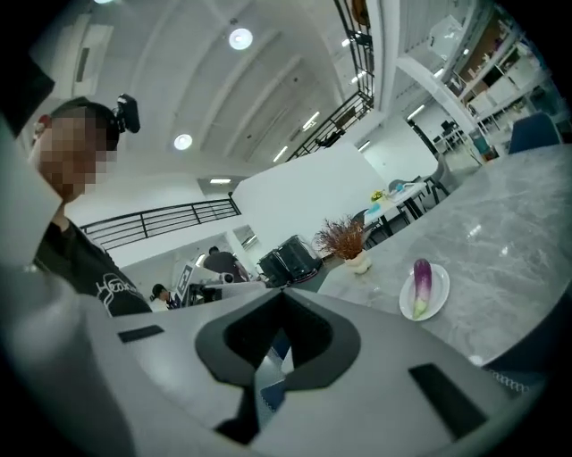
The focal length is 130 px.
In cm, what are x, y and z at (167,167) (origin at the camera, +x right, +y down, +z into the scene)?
(-463.0, -230.8, 412.9)

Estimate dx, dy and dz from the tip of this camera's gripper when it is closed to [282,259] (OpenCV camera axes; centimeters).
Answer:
(-3.7, 88.9, 358.1)

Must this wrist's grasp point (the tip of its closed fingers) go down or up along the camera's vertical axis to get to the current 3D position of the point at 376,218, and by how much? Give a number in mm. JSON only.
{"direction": "up", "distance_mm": 129}

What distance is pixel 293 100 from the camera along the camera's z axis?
204.19 inches

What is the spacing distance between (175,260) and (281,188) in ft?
15.413

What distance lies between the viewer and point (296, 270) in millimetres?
3516

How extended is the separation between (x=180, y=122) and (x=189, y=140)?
154.1 centimetres

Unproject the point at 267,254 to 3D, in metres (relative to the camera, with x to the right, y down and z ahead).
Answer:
(-0.508, 0.894, 4.029)

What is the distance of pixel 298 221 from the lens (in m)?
3.964

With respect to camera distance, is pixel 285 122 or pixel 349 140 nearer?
pixel 349 140

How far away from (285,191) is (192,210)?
324.7cm

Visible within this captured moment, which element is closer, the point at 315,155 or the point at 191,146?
the point at 315,155

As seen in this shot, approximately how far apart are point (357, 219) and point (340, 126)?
4211 millimetres

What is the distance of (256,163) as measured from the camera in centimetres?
835.5

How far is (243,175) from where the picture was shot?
7.099m

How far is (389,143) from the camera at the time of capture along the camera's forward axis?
4.259m

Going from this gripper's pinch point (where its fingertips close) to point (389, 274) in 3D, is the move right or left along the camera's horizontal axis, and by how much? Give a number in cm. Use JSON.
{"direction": "right", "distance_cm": 40.0}

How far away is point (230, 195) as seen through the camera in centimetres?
556.7

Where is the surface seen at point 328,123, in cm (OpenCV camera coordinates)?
(245.3, -569.0, 631.0)

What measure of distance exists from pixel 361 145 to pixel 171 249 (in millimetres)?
7652

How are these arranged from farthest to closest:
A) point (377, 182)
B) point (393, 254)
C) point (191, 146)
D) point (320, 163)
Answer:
point (191, 146), point (320, 163), point (377, 182), point (393, 254)

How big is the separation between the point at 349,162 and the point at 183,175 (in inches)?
233.08

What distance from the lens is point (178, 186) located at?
167.67 inches

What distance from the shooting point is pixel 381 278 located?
43.1 centimetres

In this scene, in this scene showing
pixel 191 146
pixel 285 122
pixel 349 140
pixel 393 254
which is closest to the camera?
pixel 393 254

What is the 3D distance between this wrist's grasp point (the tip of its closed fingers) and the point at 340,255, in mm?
556

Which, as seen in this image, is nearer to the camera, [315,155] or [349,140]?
[315,155]
